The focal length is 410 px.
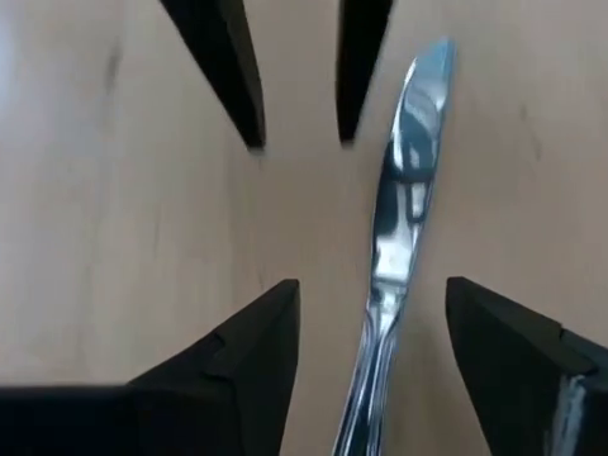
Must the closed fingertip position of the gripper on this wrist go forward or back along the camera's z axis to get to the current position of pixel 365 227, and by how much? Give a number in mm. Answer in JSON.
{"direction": "forward", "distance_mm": 36}

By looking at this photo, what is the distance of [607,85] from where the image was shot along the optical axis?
0.152 metres

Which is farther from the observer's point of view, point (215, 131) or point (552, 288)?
point (215, 131)

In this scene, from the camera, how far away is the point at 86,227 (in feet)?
0.519

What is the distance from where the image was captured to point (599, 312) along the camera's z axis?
12.3 centimetres

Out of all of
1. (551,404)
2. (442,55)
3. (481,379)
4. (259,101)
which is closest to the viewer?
(551,404)

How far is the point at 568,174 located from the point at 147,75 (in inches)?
6.89

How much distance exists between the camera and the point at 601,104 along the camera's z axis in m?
0.150

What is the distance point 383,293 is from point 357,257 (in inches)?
0.60

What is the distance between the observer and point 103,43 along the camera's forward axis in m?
0.194

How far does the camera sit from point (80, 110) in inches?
7.10

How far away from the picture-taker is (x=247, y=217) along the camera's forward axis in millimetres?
151

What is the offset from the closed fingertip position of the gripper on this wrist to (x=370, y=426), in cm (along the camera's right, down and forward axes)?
(0.0, 4.0, 1.1)

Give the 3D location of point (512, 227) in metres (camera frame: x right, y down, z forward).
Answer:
(0.072, 0.000, 0.137)

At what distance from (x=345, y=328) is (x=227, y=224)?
0.056 metres

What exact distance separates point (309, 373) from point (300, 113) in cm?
9.9

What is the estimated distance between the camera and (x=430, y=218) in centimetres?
14.2

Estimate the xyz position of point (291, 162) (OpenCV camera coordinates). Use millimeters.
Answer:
(-4, -25, 157)

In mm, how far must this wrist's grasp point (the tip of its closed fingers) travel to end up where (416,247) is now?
36

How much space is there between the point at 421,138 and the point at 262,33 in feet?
0.290

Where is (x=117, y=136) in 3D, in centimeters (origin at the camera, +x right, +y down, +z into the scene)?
(-7.5, -3.7, 17.3)

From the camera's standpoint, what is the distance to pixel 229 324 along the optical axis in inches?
2.95

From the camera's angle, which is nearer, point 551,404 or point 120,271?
point 551,404

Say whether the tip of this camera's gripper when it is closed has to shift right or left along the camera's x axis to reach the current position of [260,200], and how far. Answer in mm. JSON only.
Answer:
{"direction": "left", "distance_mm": 35}

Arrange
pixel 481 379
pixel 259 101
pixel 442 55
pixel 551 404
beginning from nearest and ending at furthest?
pixel 551 404 → pixel 481 379 → pixel 259 101 → pixel 442 55

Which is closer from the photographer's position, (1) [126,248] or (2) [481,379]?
(2) [481,379]

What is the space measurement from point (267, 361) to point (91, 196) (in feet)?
0.411
